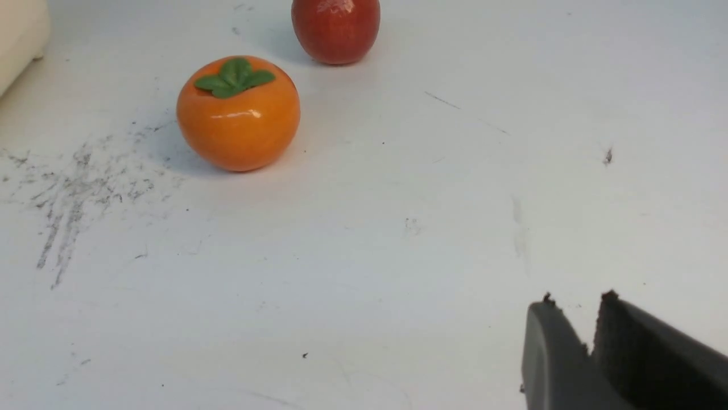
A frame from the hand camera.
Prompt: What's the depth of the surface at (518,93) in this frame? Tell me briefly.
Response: The z-distance from the camera to the surface at (518,93) is 43.0 centimeters.

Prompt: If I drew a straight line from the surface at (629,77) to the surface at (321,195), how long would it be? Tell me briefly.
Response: Going straight from the surface at (629,77) to the surface at (321,195) covers 28.6 centimeters.

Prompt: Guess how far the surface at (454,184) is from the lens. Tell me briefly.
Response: Looking through the camera, the surface at (454,184) is about 34.6 centimeters away.

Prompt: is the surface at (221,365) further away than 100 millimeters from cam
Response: yes

